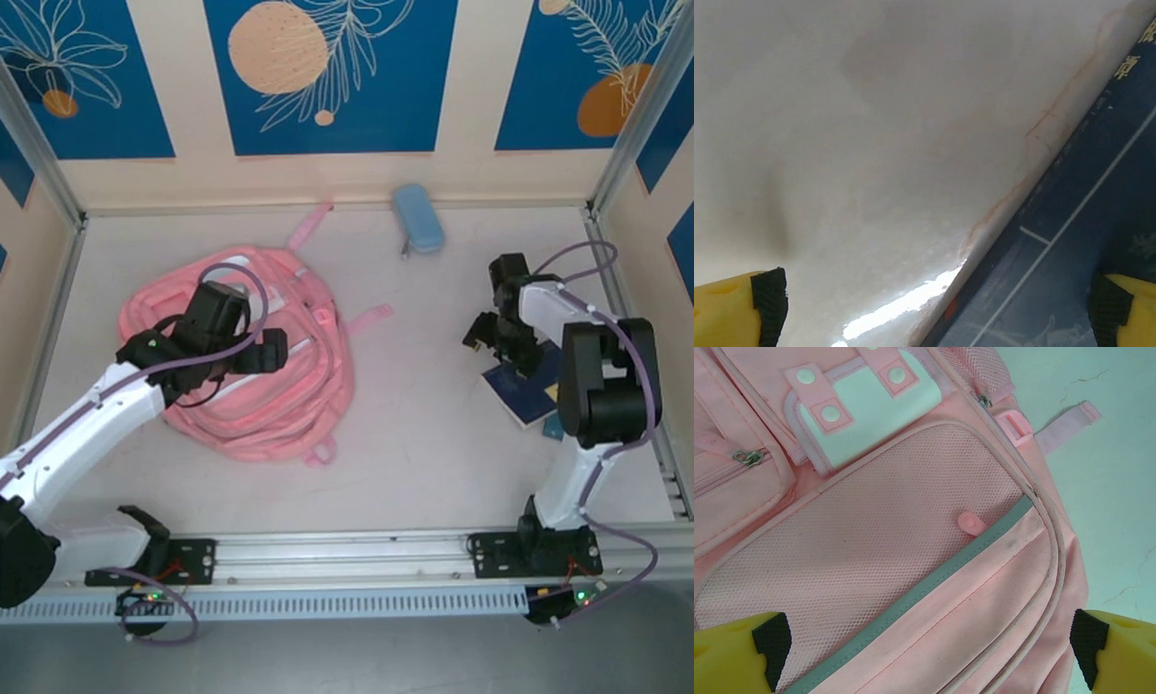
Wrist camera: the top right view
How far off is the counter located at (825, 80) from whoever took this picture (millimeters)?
About 84 mm.

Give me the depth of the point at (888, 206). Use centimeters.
Looks like 9.5 cm.

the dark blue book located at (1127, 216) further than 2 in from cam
Yes.

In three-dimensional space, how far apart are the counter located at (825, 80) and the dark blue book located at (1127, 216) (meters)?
Just about 0.079 m.

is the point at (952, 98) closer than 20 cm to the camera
Yes.

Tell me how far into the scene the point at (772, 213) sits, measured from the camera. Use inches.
Roughly 3.8 in.

